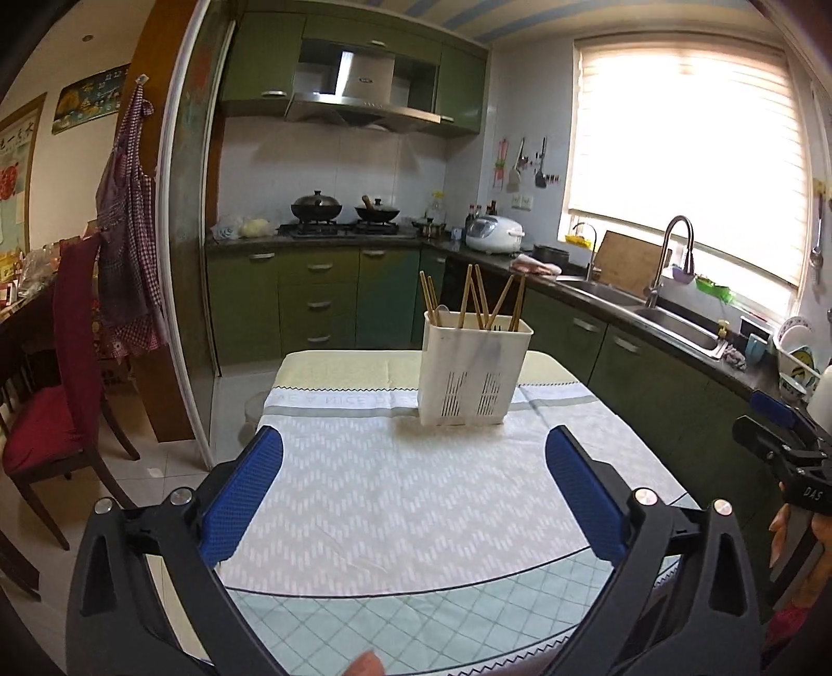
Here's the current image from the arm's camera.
The white basket width in millimetres? Number only.
141

What's the depth to the white basket in millimetres? Number only.
423

